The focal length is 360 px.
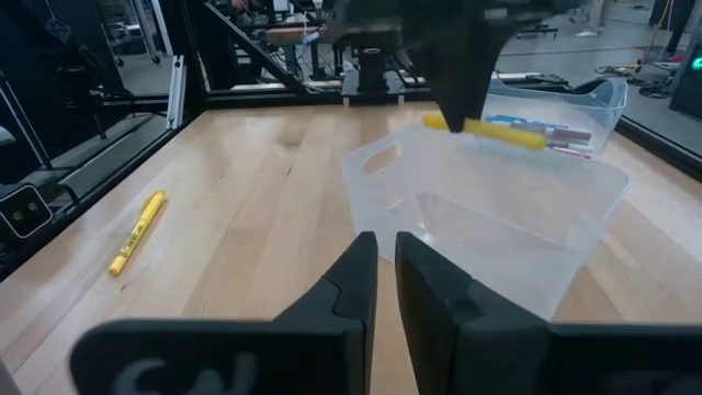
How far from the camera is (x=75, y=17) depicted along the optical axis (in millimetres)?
769

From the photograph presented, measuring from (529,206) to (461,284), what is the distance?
0.331 meters

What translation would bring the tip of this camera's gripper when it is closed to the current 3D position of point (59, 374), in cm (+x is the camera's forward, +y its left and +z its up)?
(12.6, 20.5, -10.0)

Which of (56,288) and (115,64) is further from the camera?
(115,64)

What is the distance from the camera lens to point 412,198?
0.398 metres

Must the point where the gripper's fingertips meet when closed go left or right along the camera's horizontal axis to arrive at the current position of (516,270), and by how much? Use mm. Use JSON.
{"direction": "right", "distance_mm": 123}

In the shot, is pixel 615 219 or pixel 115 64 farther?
pixel 115 64

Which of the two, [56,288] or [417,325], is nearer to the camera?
[417,325]

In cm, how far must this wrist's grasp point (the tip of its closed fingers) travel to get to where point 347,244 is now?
23.7

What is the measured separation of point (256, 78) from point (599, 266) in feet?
2.505

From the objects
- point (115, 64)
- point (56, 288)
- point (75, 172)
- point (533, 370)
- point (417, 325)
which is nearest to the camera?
point (533, 370)

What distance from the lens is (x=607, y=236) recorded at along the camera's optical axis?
0.344 meters

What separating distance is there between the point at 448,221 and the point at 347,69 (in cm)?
53.3

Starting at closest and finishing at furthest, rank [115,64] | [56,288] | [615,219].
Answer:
[56,288] → [615,219] → [115,64]

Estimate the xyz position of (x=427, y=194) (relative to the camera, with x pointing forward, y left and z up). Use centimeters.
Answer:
(40.3, -8.6, 0.2)

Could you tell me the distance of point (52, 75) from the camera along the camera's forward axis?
0.747m

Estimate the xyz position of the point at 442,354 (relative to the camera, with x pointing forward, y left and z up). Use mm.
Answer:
(66, -17, -30)

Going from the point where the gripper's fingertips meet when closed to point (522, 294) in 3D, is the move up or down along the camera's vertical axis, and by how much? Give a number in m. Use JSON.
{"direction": "down", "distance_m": 0.056}

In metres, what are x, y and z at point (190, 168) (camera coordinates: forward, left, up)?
(0.516, 0.235, 0.041)

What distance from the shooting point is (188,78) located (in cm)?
74.1

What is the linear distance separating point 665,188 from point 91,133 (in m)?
1.026

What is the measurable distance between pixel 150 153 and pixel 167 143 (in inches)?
1.48

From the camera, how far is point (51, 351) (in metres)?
0.251

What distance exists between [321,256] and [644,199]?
0.369 meters

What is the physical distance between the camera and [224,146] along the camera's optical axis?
582 millimetres

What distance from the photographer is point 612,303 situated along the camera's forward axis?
273 mm

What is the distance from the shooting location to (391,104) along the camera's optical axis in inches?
28.70
